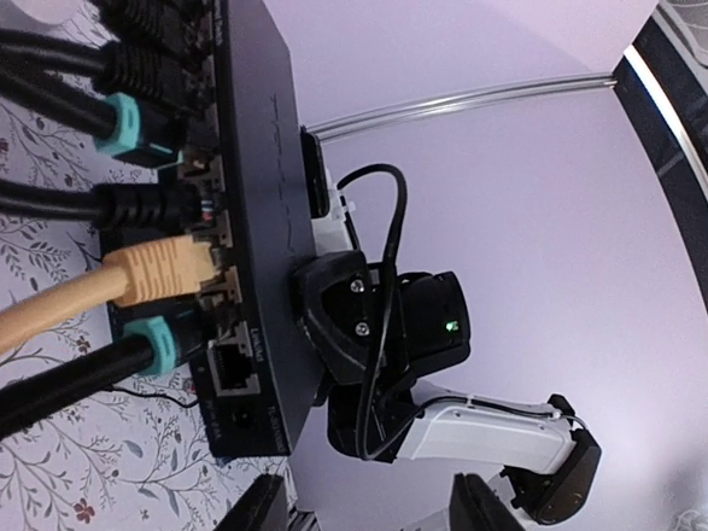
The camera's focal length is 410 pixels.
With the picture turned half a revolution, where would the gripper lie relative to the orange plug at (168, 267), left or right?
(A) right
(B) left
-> (B) left
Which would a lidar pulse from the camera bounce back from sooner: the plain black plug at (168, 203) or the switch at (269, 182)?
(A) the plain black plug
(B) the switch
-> (A) the plain black plug
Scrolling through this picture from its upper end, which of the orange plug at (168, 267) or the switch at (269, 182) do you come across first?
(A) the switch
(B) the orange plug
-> (A) the switch
